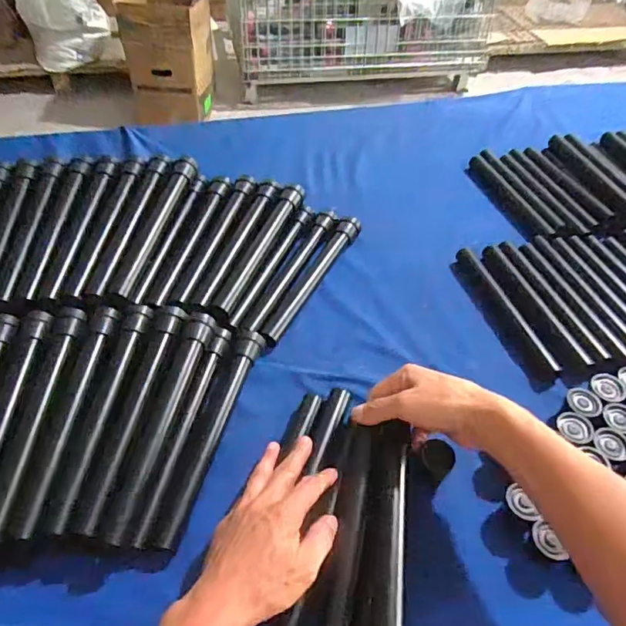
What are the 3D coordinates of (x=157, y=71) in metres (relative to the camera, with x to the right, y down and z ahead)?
(-0.606, -0.942, 1.975)

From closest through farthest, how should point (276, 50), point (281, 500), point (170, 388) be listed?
1. point (281, 500)
2. point (170, 388)
3. point (276, 50)

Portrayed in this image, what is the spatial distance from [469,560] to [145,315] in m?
0.412

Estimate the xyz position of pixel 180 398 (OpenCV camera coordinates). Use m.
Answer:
(-0.136, 0.088, 0.521)

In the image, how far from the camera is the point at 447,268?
2.341 ft

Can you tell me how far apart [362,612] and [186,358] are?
291 millimetres

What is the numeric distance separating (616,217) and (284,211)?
48.4 cm

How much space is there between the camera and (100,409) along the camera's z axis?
501 millimetres

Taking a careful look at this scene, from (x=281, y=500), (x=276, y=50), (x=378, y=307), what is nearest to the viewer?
(x=281, y=500)

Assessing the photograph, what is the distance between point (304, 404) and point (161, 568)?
0.676 ft

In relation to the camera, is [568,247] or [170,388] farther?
[568,247]

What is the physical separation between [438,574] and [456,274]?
38.8 cm

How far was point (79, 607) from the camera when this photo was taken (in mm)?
432

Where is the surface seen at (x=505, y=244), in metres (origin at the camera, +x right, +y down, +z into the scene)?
(0.271, -0.096, 0.715)

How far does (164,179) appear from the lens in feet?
2.269

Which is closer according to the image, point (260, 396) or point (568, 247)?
point (260, 396)

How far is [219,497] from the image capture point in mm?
490

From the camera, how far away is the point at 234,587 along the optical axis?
1.211 feet

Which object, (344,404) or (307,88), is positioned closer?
(344,404)

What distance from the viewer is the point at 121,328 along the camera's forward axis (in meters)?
0.559

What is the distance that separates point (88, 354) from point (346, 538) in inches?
12.76

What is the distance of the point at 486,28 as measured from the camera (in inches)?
88.91

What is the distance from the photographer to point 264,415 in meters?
0.552
